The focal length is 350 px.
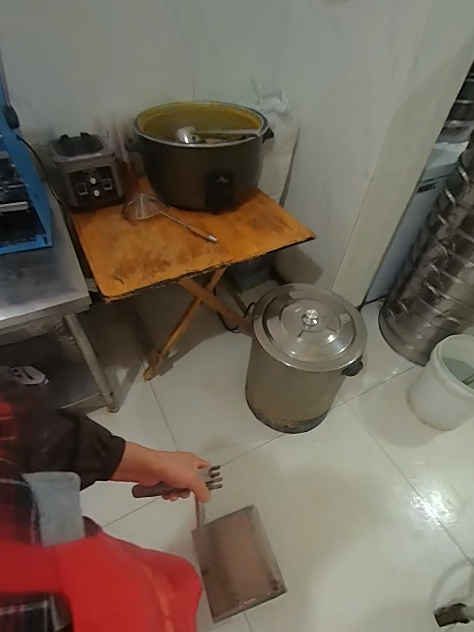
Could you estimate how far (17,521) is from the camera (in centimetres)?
19.4

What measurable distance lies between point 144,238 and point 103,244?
13.9 centimetres

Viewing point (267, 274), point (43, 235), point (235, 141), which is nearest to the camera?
point (43, 235)

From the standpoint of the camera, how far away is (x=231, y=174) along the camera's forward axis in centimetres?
122.1

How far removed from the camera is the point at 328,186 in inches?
59.65

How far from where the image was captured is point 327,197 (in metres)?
1.546

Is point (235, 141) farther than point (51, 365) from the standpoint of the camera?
No

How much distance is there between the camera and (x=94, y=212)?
4.184 ft

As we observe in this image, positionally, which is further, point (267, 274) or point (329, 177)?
point (267, 274)

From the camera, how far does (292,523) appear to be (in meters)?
1.316

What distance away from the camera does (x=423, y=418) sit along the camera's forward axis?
1574mm

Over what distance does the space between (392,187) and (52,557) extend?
1.529 metres

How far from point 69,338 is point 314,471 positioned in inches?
43.78

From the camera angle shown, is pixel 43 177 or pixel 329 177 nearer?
pixel 43 177

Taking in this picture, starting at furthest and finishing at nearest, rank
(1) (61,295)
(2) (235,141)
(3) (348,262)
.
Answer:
(3) (348,262), (2) (235,141), (1) (61,295)

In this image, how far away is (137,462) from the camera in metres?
0.479

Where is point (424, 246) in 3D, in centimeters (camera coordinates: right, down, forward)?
(87.1, -32.5, 161.2)

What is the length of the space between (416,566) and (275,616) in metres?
0.528

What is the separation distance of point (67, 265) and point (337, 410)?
1251 mm

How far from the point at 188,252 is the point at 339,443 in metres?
1.038

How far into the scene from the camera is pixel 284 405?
1392mm

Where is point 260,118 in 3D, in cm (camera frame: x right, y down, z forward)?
(8.9, -75.3, 132.1)

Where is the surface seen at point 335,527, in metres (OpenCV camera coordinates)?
(0.375, 0.810, 1.325)
